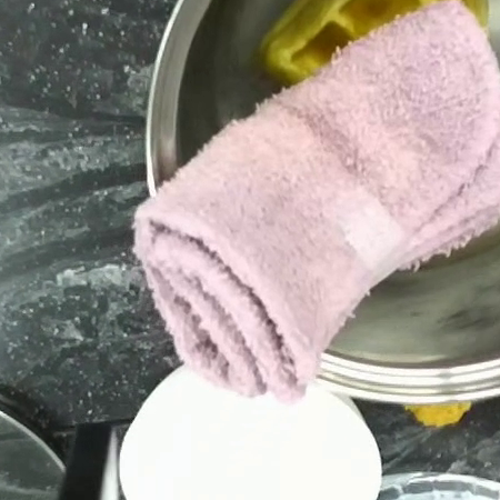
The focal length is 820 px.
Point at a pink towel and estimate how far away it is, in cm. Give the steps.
Pixel: (363, 176)
Edge pixels: (258, 110), (399, 268)
Size in the image = sqrt((399 - 258)^2 + (268 - 110)^2) = 212 px
True size: about 6.6 cm
Distance from the camera = focal length * true size / size in the image = 820 * 6.6 / 212 = 25.5 cm
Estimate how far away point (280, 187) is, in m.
0.241
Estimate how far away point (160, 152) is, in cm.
24.4
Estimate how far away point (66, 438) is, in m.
0.431
